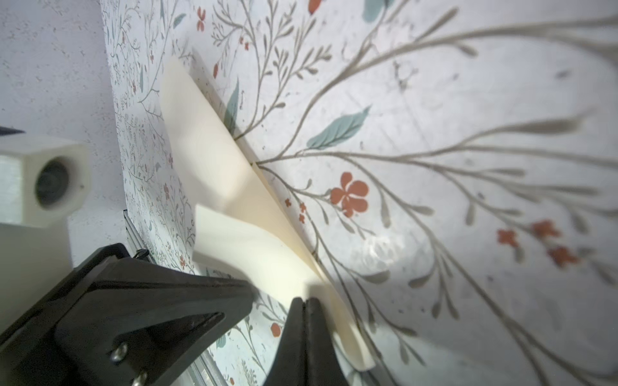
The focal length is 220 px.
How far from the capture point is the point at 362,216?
75mm

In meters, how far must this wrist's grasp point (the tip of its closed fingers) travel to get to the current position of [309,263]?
0.020

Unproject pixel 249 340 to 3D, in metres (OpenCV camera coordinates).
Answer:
(-0.040, 0.098, 0.147)

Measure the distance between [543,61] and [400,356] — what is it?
83 millimetres

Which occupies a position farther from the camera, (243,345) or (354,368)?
(243,345)

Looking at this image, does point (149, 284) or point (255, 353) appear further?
point (255, 353)

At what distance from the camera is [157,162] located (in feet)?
0.854

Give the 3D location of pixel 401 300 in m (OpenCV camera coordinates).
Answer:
(0.030, 0.034, 0.069)

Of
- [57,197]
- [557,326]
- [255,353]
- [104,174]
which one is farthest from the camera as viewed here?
[104,174]

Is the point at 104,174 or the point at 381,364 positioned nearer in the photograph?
the point at 381,364

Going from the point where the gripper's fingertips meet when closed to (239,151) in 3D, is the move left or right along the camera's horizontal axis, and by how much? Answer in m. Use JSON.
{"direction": "left", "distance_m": 0.037}

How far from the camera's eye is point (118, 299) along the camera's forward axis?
0.105 m

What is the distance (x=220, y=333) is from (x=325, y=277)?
0.265ft

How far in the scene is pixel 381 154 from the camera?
0.222ft

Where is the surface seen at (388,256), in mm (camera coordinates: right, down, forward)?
(26, 21, 70)

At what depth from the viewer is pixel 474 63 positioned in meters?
0.050

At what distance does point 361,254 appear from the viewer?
0.253 feet

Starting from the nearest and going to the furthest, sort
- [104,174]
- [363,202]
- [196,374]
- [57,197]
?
[363,202], [57,197], [196,374], [104,174]

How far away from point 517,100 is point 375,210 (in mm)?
42

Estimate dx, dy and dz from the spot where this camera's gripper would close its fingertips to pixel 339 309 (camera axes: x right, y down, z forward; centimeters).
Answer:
(1.4, -0.5, -0.7)

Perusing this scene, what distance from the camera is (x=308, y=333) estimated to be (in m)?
0.073

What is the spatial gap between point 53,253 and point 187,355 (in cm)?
8.8

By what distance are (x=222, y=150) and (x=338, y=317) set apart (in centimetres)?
10.7

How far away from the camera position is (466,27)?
50 millimetres

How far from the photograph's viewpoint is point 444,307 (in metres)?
0.060

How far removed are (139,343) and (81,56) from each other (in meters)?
0.623

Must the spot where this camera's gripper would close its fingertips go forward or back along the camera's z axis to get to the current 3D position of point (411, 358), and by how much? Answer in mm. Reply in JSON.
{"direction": "back", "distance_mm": 26}
